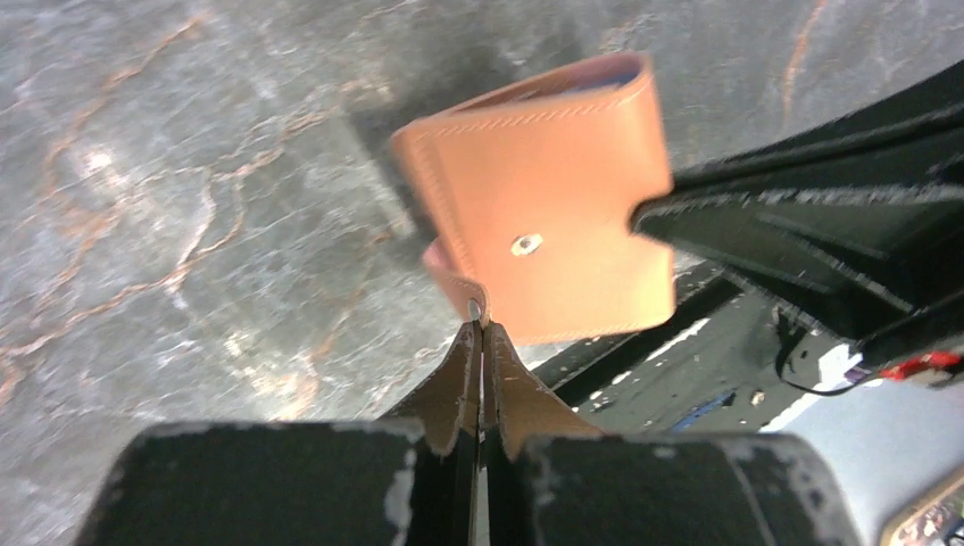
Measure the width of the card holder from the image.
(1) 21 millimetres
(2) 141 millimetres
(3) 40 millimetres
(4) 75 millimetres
(4)
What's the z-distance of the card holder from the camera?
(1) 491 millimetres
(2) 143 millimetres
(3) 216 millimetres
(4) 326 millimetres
(2)
